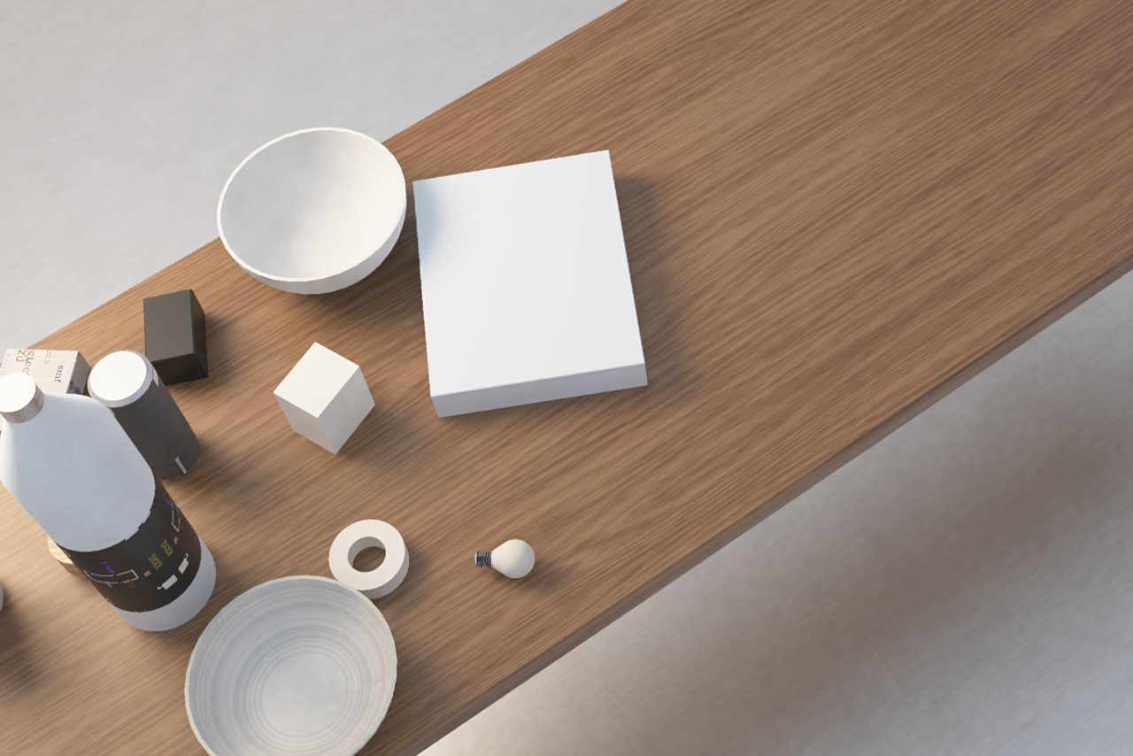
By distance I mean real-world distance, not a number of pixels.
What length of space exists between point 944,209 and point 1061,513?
2.234ft

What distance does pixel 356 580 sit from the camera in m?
1.279

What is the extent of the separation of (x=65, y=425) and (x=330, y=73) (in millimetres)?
1479

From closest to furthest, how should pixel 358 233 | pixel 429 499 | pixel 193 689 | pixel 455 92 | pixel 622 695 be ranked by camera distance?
pixel 193 689 → pixel 429 499 → pixel 358 233 → pixel 622 695 → pixel 455 92

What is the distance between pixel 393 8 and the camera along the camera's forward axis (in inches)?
99.50

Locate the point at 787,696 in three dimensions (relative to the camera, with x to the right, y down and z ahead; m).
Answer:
(0.261, 0.377, 1.881)

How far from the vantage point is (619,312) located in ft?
4.469

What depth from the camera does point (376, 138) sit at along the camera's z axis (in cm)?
239.2

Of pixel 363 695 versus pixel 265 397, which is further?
pixel 265 397

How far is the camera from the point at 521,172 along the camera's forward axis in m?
1.452

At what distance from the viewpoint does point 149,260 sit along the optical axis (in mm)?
2318

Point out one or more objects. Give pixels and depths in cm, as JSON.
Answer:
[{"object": "bowl", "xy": [313, 210], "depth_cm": 149.5}, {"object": "bottle", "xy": [102, 505], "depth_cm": 112.1}]

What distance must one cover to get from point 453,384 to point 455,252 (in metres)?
0.137

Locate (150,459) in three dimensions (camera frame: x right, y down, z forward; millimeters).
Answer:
(-348, 68, 1330)

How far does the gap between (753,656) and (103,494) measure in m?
1.000

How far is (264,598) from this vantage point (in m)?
1.263

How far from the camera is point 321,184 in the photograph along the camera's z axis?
4.903 ft

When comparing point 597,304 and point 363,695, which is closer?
point 363,695
